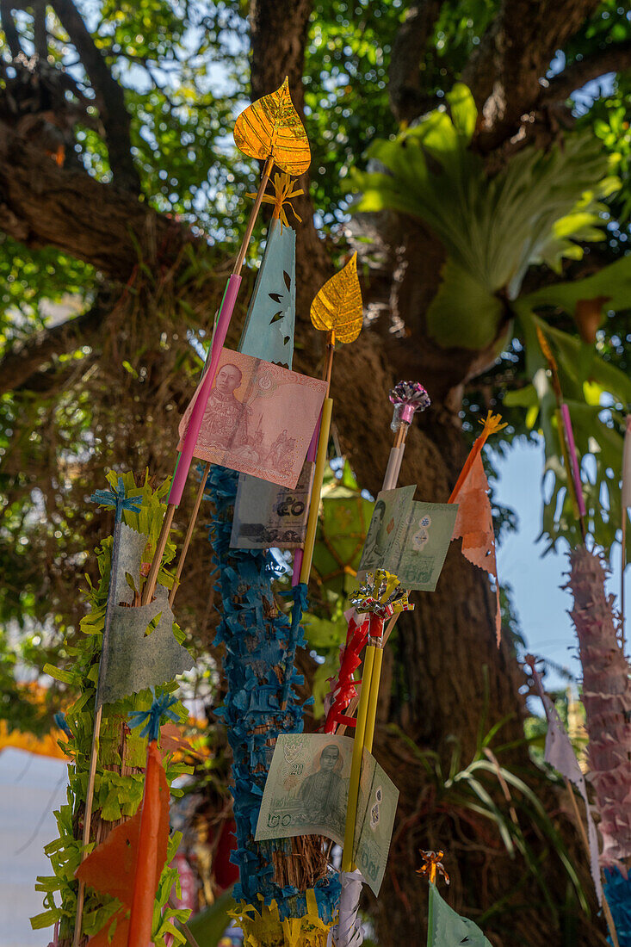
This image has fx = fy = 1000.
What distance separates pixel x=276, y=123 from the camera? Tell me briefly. That's 70.6 cm.
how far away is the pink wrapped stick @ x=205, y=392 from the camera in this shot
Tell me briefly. About 66.3 cm from the camera.
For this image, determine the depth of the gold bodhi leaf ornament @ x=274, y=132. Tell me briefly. The camera is 70.4 cm from the gold bodhi leaf ornament @ x=274, y=132.
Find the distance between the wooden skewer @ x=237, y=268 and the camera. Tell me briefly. The wooden skewer @ x=237, y=268 sits about 65.6 cm away.
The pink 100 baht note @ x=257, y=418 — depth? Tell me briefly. Estimated at 69.8 cm.
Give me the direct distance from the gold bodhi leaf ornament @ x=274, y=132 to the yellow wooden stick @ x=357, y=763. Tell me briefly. Best guess: 43.6 cm.
